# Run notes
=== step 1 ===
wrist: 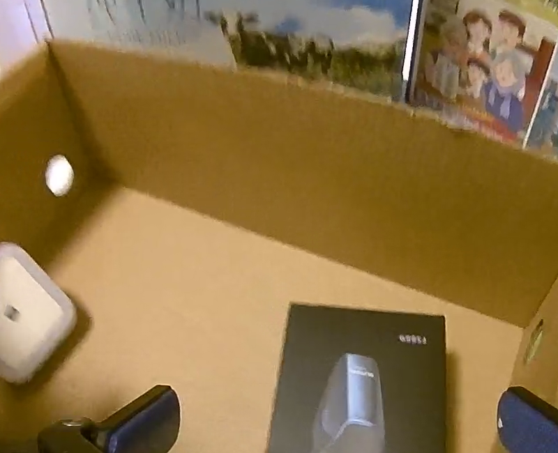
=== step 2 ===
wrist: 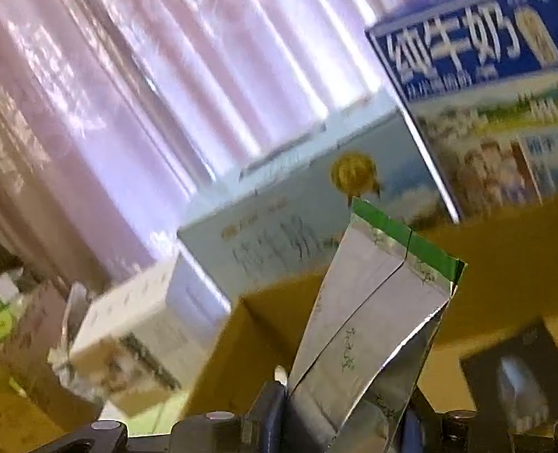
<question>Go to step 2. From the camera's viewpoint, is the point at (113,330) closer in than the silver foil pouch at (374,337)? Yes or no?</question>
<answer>No.</answer>
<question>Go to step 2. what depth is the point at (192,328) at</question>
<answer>The depth of the point at (192,328) is 64.3 centimeters.</answer>
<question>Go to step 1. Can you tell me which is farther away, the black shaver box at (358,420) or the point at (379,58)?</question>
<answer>Between the black shaver box at (358,420) and the point at (379,58), the more distant from the lens is the point at (379,58).</answer>
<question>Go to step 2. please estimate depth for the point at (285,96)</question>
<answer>By my estimate, the point at (285,96) is 145.8 centimeters from the camera.</answer>
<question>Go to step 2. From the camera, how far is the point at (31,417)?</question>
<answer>The point at (31,417) appears at a camera distance of 118.9 centimeters.</answer>
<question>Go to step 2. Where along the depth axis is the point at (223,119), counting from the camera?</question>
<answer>The estimated depth of the point at (223,119) from the camera is 151.2 centimeters.</answer>
